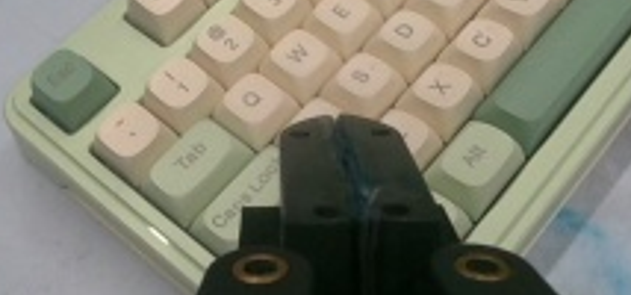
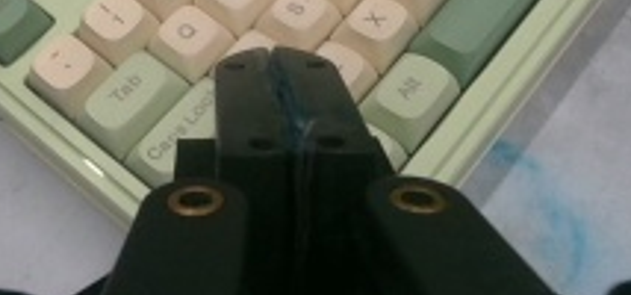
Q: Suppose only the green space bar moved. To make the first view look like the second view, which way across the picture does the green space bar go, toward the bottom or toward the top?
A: toward the top
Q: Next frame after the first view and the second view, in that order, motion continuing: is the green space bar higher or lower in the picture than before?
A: higher
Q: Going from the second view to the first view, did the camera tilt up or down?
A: up
